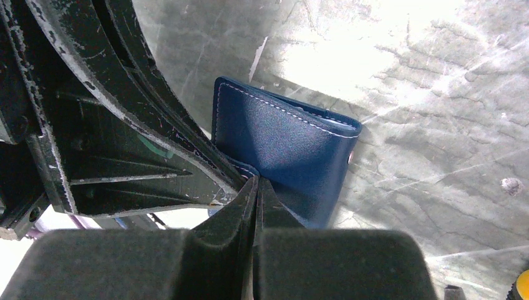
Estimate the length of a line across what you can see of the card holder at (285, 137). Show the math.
True span ≈ 7.5 cm
Edge pixels: (212, 133), (343, 177)
Span in pixels = sqrt((343 - 212)^2 + (177 - 133)^2) = 138 px
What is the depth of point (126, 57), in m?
0.103
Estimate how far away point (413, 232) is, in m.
0.131
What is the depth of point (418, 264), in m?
0.031
